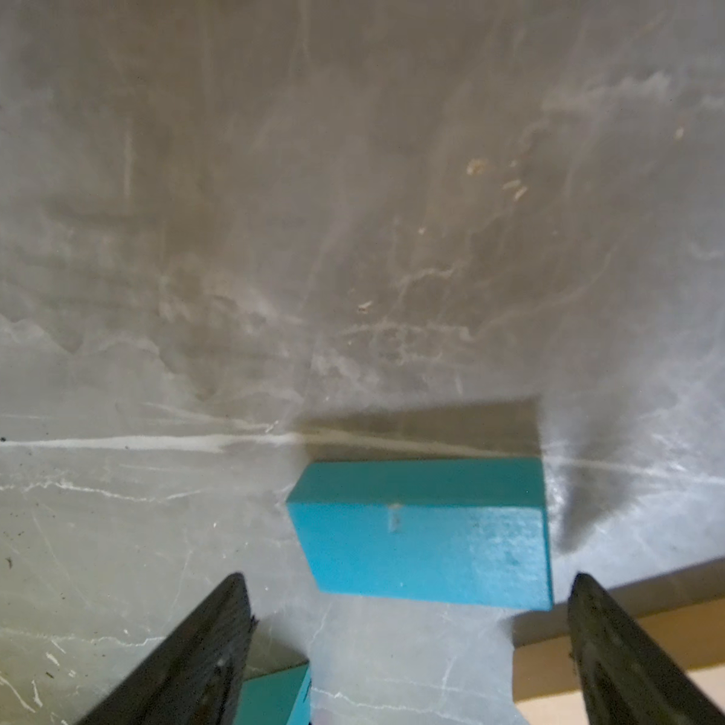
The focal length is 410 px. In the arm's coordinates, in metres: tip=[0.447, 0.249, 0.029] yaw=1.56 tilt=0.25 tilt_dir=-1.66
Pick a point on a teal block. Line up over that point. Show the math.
Teal block: at (406, 530)
Where the gripper would land: (399, 574)
Offset right in the picture ≈ 0.001 m
Offset up in the picture ≈ 0.014 m
Picture right, in the arm's axes = (cos(yaw), sin(yaw)) = (cos(1.56), sin(1.56)) = (0.011, 1.000)
Picture up, in the arm's axes = (-sin(yaw), cos(yaw)) = (-1.000, 0.011)
Move = offset right · picture right + offset up · picture up = 0.001 · (0.011, 1.000) + 0.014 · (-1.000, 0.011) = (-0.014, 0.001) m
New position = tip + move = (0.447, 0.249) + (-0.014, 0.001) = (0.433, 0.250) m
Distance to move = √((-0.014)² + 0.001²) = 0.014 m
Already lined up (within 0.02 m)? 0.014 < 0.02, so yes
